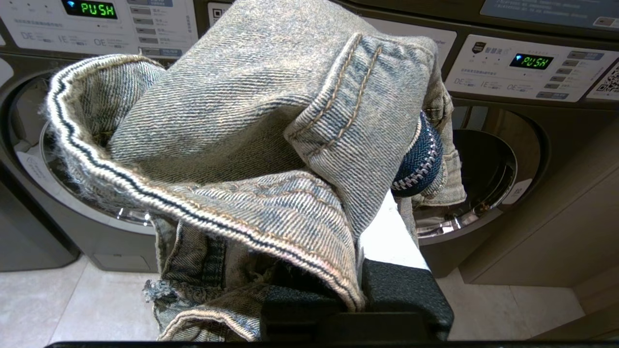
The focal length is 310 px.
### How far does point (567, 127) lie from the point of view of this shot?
67 cm

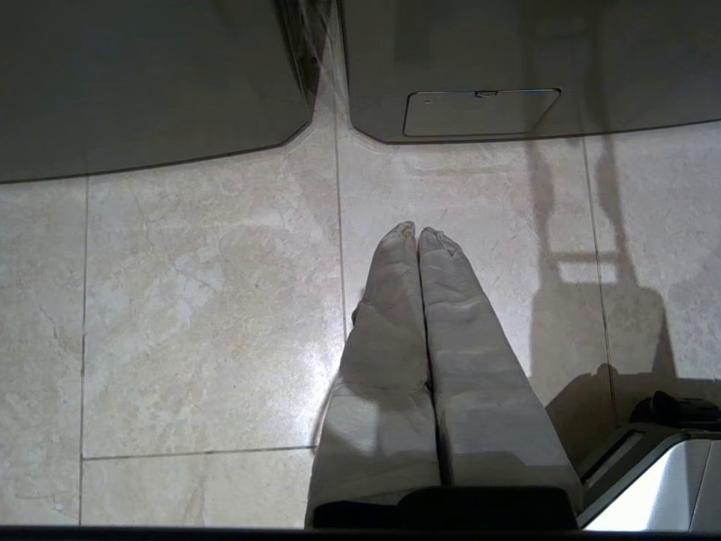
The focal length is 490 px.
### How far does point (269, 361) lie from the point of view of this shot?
62 cm

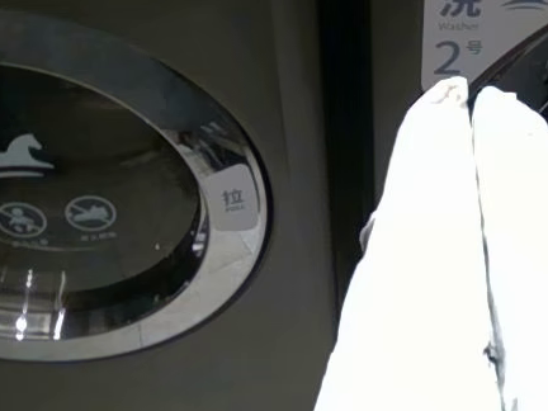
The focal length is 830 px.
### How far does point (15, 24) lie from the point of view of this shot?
76 cm

